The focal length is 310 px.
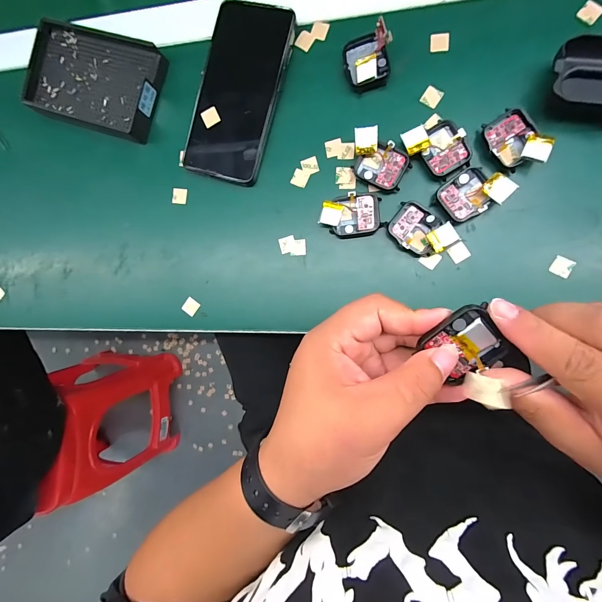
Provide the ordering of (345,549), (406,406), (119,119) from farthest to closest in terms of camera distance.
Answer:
(119,119)
(345,549)
(406,406)

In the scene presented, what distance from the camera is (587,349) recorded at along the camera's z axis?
0.150 m

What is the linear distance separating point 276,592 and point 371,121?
0.367 meters

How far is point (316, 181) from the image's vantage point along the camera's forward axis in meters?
0.299

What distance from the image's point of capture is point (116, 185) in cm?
34.0

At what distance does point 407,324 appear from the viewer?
6.81 inches

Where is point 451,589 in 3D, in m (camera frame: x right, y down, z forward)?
(0.081, 0.157, 0.167)

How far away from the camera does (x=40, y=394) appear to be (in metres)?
0.666

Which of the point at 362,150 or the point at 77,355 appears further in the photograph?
the point at 77,355

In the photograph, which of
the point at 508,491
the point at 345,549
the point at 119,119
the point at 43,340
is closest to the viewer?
the point at 345,549

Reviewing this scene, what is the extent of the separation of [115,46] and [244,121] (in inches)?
6.34

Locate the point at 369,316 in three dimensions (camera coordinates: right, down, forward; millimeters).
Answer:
(38, 9, 174)

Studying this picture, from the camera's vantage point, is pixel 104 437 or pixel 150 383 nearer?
pixel 150 383

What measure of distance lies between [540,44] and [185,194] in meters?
0.352

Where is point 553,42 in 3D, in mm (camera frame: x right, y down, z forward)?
(216, -222, 265)

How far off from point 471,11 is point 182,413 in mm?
1211

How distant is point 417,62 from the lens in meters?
0.282

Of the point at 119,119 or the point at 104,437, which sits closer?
the point at 119,119

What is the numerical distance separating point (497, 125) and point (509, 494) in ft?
0.960

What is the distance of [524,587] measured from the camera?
0.557 feet

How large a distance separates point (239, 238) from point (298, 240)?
6.0cm

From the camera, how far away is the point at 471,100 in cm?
27.3

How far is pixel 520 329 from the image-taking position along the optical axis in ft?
0.524
